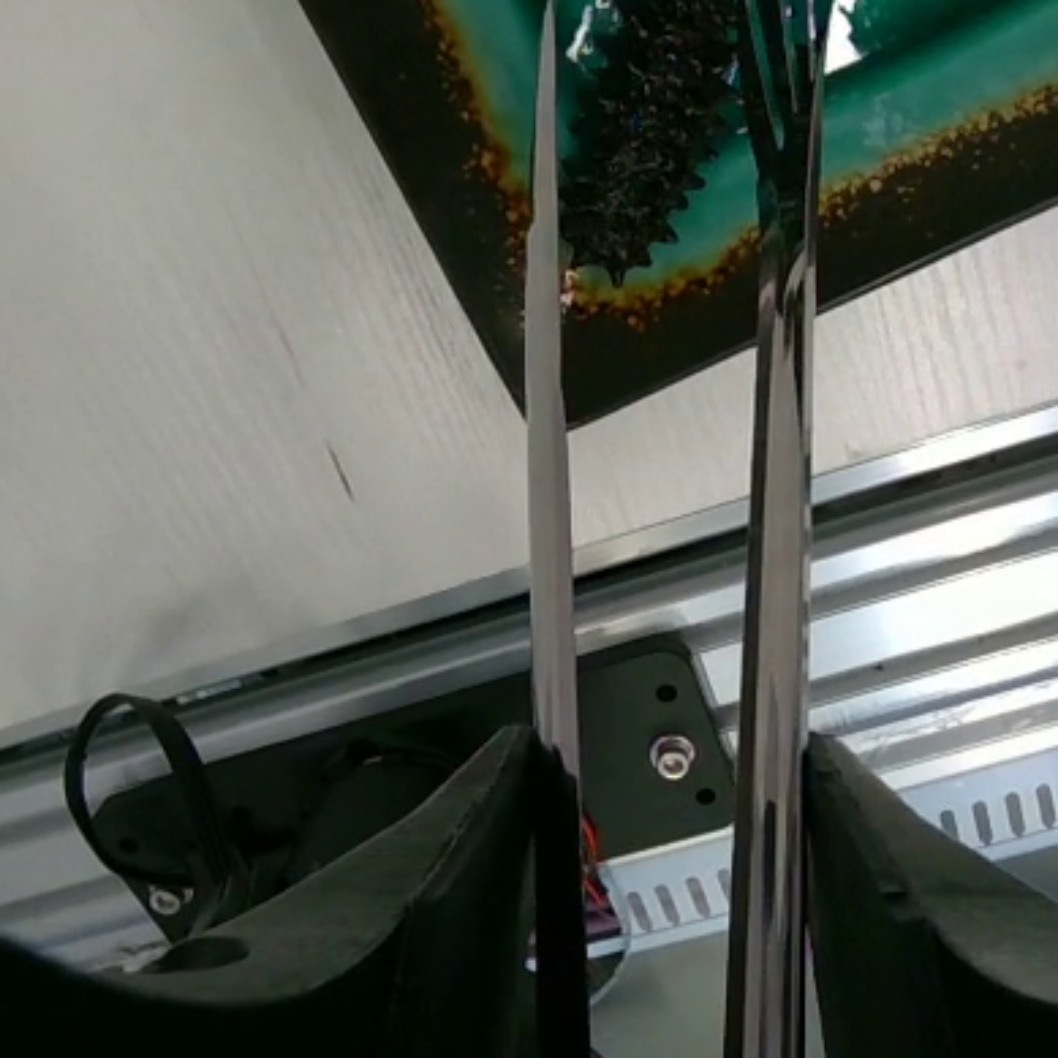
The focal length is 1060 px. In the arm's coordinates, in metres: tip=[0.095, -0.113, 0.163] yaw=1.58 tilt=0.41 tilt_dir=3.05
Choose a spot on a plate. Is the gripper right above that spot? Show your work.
Plate: at (996, 88)
Going straight down, the gripper lands at: (657, 437)
Offset right in the image ≈ 0.076 m
Offset up in the image ≈ 0.087 m
Image right, in the arm's axes = (cos(yaw), sin(yaw)) = (cos(1.58), sin(1.58)) = (-0.009, 1.000)
Image up, in the arm's axes = (-sin(yaw), cos(yaw)) = (-1.000, -0.009)
Move = offset right × image right + offset up × image up = 0.076 × (-0.009, 1.000) + 0.087 × (-1.000, -0.009) = (-0.088, 0.075) m
New position = tip + move = (0.095, -0.113) + (-0.088, 0.075) = (0.007, -0.038) m
Length of the move = √((-0.088)² + 0.075²) = 0.116 m
Lined up (within 0.02 m)? 0.116 ≥ 0.02, so no
